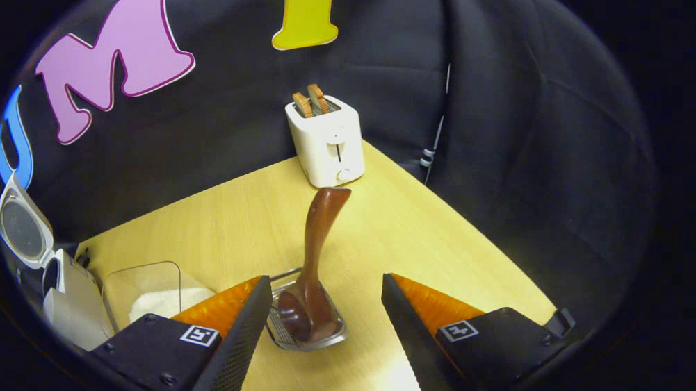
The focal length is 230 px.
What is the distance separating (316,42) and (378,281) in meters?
0.548

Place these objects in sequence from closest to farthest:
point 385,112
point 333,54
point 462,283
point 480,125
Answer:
point 462,283, point 333,54, point 480,125, point 385,112

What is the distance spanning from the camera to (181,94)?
30.4 centimetres

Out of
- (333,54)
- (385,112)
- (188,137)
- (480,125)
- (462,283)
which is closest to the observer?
(462,283)

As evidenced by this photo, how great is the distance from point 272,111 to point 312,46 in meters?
0.206

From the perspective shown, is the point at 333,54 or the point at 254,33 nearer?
the point at 254,33

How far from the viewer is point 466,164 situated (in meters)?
0.585

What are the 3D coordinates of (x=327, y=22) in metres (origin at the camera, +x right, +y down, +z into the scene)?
(-0.026, -0.432, 0.354)

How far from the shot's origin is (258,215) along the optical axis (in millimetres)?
440

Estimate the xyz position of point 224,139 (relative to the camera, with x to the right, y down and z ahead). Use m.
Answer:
(-0.290, -0.150, 0.461)

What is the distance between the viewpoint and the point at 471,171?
582 mm

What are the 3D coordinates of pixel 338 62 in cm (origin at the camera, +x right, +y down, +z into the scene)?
(-1.2, -36.8, 46.1)

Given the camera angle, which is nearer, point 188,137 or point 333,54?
point 188,137

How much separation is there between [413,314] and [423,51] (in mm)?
638

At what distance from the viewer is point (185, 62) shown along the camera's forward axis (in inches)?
9.77

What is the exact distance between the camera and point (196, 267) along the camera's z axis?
33.6 cm

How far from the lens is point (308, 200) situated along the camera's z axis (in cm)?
46.7

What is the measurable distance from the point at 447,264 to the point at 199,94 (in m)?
0.570

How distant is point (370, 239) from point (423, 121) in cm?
47.5

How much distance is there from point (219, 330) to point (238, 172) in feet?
1.843

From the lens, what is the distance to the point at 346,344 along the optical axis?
0.233 m

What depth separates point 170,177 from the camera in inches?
16.98
